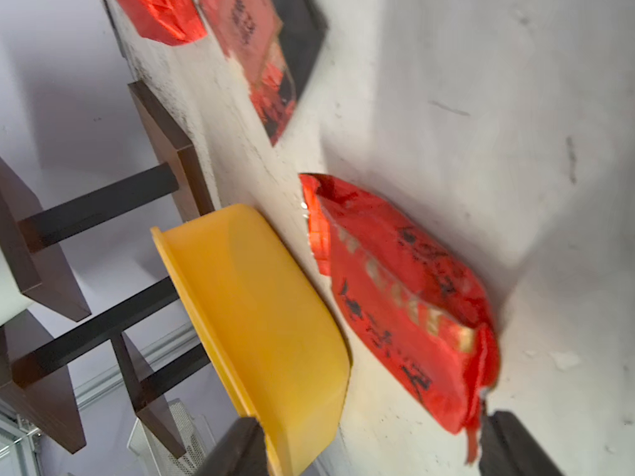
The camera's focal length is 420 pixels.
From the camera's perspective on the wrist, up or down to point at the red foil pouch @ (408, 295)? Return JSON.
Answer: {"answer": "up"}
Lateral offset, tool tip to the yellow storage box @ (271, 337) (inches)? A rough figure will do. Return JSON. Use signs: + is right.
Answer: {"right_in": -2}
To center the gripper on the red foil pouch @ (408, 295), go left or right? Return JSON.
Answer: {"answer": "right"}
